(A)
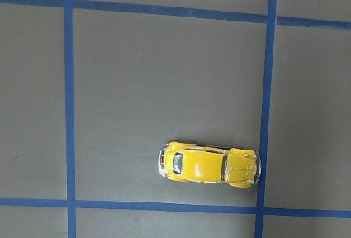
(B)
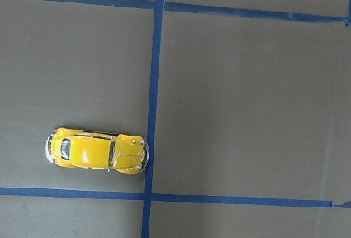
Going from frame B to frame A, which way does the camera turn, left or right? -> Left
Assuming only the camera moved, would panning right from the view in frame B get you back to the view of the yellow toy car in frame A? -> No
